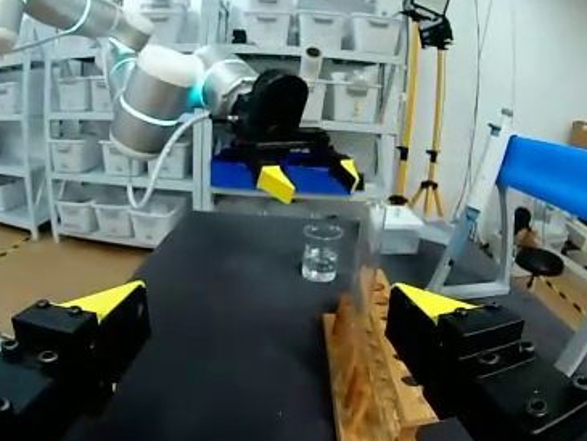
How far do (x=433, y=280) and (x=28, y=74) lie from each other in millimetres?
2628

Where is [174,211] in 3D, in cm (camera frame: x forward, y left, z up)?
(211.9, 77.1, 4.5)

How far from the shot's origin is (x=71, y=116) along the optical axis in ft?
6.004

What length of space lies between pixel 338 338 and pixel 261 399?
11.5 cm

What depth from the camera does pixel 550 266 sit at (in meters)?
1.456

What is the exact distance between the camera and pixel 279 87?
37.7cm

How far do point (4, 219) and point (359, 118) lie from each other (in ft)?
9.371

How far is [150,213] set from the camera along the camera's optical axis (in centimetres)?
206.3

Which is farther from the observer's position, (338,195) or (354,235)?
(338,195)

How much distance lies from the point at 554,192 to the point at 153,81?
53.4 cm

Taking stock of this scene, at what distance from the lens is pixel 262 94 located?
37.7 cm

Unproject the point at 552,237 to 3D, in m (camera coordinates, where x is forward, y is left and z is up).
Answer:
(2.165, -2.095, -0.229)

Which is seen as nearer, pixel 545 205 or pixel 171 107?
pixel 171 107

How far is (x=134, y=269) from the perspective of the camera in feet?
6.426

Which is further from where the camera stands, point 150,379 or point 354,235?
point 354,235

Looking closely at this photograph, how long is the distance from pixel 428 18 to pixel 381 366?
6.326 feet

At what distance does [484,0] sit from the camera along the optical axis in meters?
2.056

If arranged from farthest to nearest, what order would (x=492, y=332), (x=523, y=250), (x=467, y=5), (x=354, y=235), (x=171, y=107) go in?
(x=467, y=5) > (x=523, y=250) > (x=354, y=235) > (x=171, y=107) > (x=492, y=332)

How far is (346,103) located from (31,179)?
229.0cm

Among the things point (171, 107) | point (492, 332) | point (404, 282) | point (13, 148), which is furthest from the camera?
point (13, 148)

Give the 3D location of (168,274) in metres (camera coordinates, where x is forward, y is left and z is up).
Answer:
(0.537, 0.207, -0.095)

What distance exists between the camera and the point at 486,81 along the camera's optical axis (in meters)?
2.293

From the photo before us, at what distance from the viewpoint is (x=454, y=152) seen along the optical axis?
8.071 feet
